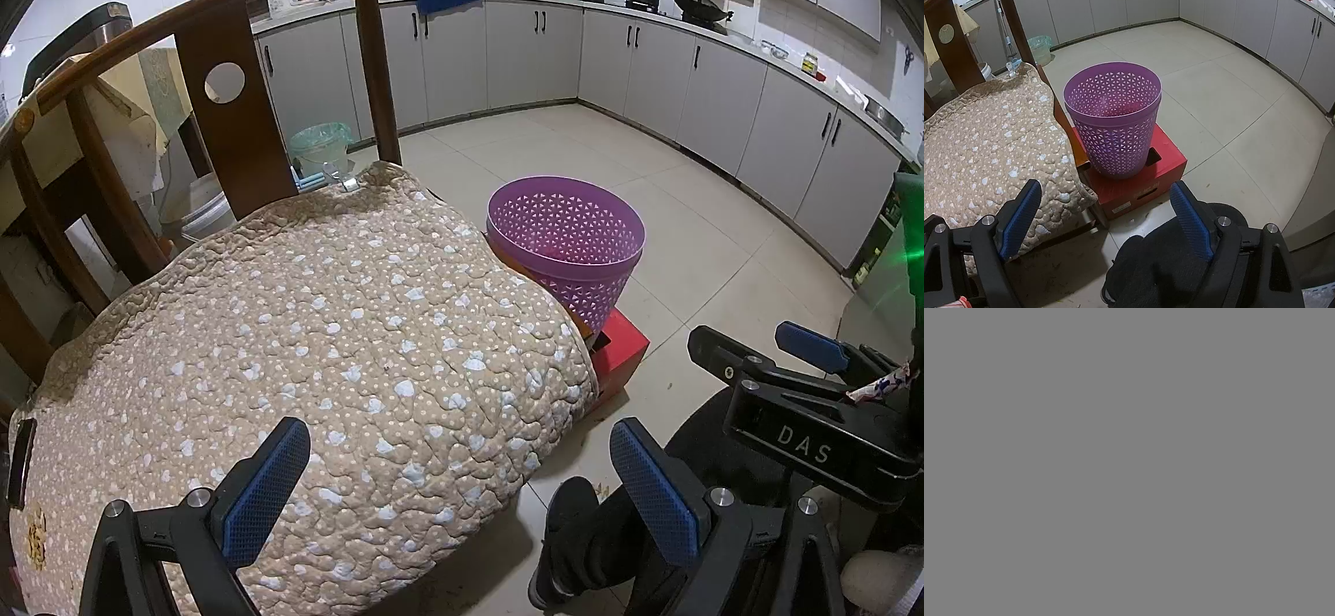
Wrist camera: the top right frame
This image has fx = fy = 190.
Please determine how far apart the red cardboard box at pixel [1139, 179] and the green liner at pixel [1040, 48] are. roughly 1.299 metres
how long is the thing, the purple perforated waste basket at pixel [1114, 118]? roughly 0.291 metres
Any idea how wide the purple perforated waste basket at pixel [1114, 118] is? roughly 0.185 metres
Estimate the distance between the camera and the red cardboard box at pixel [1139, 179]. roughly 0.515 metres
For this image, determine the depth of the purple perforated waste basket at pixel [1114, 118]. roughly 0.315 metres
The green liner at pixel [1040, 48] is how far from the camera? roughly 1.333 metres
